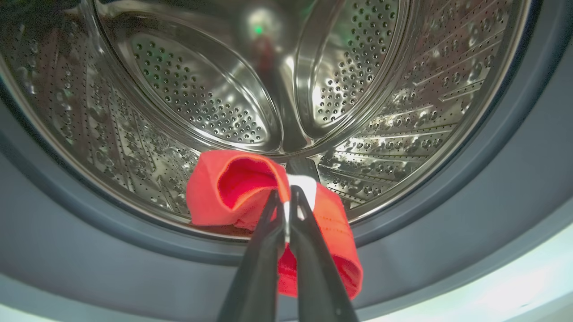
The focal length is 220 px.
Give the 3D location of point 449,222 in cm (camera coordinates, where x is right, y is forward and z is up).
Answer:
(13.7, 18.2, -4.3)

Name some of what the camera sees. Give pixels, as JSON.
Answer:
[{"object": "red garment", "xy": [223, 188]}, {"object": "drum", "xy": [201, 98]}]

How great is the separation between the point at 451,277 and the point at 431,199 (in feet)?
0.217

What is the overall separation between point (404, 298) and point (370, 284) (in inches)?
1.04

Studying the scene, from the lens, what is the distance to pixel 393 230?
205mm

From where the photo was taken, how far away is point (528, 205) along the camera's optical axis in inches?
5.53

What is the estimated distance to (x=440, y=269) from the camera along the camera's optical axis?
16.6cm

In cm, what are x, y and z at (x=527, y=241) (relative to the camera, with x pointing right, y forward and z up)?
(15.5, 13.2, -4.5)

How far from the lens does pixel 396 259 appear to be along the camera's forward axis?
0.621 feet

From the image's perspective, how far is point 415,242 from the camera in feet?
0.622

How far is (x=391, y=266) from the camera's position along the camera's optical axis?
18.8 centimetres

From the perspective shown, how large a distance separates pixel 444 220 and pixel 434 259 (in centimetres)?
3.5

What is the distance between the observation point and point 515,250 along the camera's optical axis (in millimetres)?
136

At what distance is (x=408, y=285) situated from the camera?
17.3cm

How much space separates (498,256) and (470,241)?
0.066 ft
